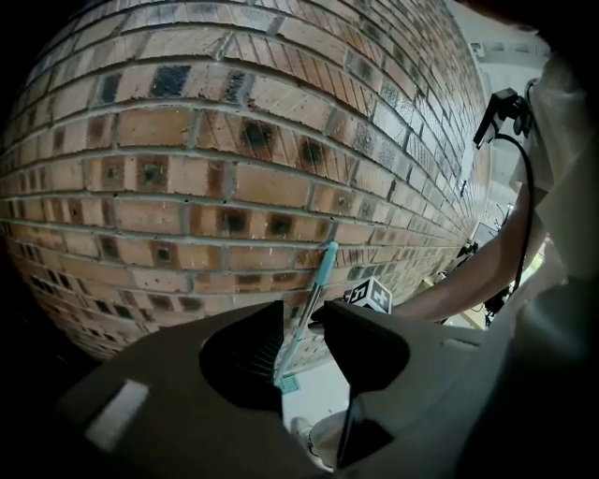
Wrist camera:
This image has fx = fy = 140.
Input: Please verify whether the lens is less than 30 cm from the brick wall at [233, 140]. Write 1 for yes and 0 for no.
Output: 1
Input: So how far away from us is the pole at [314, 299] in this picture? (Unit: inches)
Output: Somewhere near 12.7 in.
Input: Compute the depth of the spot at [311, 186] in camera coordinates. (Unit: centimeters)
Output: 21.3 cm or so.
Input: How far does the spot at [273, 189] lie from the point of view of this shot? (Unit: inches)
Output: Estimated at 7.6 in.
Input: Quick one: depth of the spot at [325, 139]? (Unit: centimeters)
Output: Roughly 18.5 cm from the viewpoint.
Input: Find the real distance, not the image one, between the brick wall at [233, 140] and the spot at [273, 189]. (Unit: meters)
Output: ~0.084 m
